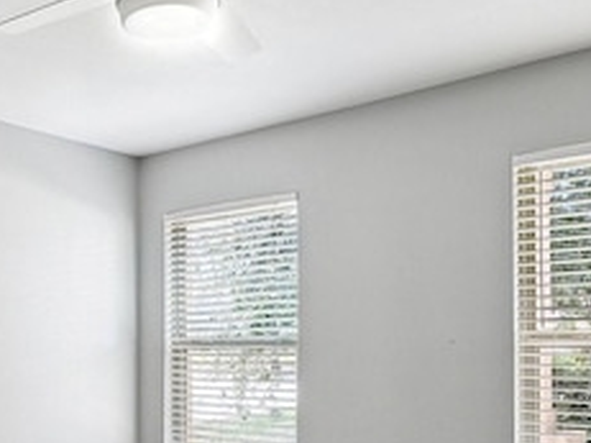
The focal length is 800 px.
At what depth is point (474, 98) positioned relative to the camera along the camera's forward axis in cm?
379

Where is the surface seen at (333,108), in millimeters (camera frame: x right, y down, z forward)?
(154, -529, 4143)

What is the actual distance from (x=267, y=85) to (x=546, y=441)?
1.90 metres

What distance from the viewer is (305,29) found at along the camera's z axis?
10.3ft

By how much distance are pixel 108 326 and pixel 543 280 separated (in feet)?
7.54

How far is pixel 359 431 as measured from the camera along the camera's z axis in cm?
388

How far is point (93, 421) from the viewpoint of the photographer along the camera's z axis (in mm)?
4335

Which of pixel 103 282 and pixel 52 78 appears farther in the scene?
pixel 103 282

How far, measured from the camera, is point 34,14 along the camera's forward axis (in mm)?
2304

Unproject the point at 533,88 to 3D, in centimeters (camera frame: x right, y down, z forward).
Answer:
(93, -52, 366)

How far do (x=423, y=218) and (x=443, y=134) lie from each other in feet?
1.23

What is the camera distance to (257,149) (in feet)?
14.5

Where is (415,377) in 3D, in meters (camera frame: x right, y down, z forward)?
(0.52, 0.72, 3.78)

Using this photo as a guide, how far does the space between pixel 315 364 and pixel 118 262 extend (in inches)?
53.7

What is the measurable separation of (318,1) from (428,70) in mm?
894

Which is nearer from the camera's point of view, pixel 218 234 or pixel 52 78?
pixel 52 78

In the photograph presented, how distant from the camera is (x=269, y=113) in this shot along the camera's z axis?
417 centimetres

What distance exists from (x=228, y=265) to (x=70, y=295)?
2.96 ft

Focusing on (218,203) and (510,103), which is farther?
(218,203)

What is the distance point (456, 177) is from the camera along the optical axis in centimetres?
379

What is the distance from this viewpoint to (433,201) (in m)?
3.84
